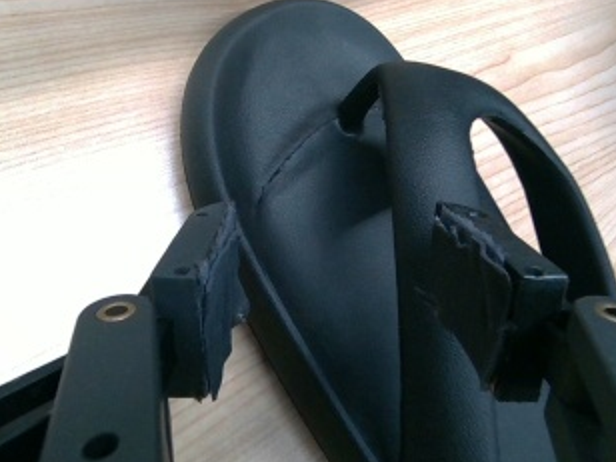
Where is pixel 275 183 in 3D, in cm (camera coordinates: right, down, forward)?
(-1.2, -1.7, 15.2)

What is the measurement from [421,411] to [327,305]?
0.169ft

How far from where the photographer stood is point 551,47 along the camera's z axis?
0.876ft

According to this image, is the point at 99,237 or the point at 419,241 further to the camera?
the point at 99,237

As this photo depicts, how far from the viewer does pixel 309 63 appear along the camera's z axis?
17.3 centimetres

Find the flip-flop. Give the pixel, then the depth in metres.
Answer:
[309,111], 0.169 metres

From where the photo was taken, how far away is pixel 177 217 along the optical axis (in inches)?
5.99

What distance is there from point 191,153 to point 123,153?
0.025 meters

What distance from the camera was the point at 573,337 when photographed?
0.069 m

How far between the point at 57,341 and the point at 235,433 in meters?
0.063

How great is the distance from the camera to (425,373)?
98 mm

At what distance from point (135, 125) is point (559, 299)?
14.3cm

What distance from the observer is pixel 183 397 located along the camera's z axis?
80mm

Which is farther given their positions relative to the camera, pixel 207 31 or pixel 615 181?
pixel 615 181

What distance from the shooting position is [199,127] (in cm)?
14.6

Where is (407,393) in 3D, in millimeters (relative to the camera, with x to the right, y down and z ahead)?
(23, 37, 100)

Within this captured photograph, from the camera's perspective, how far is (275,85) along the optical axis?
6.48 inches

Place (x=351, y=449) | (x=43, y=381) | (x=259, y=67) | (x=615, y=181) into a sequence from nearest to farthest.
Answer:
1. (x=43, y=381)
2. (x=351, y=449)
3. (x=259, y=67)
4. (x=615, y=181)
